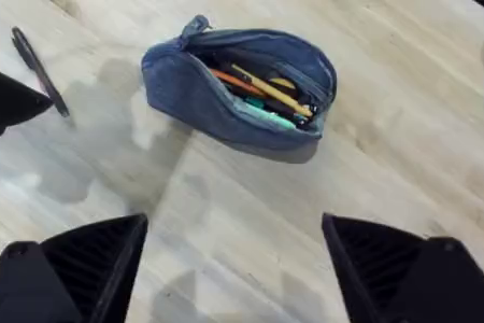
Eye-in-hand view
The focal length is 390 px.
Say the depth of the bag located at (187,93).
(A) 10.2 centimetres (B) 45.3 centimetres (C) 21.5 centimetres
(B)

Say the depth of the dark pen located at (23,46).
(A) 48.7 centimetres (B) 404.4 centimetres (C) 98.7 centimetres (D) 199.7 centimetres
(A)

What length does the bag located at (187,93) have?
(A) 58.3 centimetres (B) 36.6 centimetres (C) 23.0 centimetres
(C)

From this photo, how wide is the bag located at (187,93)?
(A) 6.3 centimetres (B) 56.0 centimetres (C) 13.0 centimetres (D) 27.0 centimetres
(C)

